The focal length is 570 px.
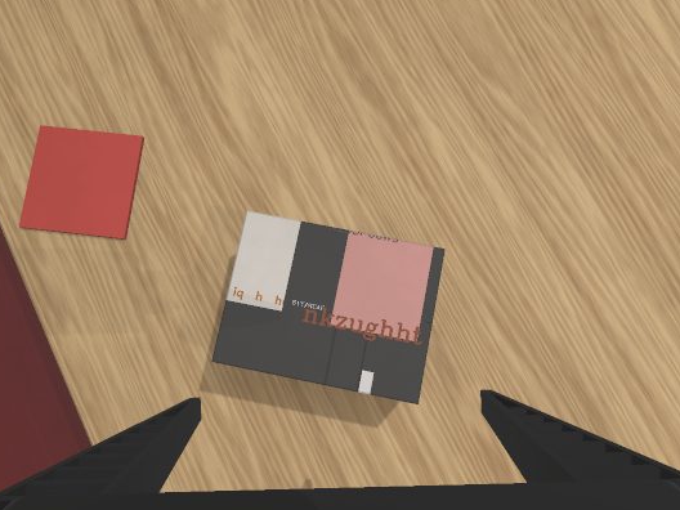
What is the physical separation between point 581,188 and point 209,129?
0.807ft

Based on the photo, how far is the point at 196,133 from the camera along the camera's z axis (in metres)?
0.38

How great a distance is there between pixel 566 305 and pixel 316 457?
0.591 feet

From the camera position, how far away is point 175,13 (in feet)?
1.29

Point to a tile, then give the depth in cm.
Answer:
(83, 182), 36.8 cm

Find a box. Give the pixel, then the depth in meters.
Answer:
[330,307], 0.292 meters

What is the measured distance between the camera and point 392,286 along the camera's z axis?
11.57 inches

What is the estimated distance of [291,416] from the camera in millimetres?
345

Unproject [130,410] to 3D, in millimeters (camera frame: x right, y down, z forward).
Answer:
(-129, 95, 347)

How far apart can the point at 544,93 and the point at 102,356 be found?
33.2 cm

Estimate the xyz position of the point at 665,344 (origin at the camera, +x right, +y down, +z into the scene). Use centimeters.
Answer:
(19.9, 5.5, 35.0)

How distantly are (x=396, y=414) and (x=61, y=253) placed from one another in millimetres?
236

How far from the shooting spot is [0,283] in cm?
103.1

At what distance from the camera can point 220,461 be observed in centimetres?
34.1

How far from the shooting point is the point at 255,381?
0.35 meters

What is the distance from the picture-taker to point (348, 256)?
0.30 m
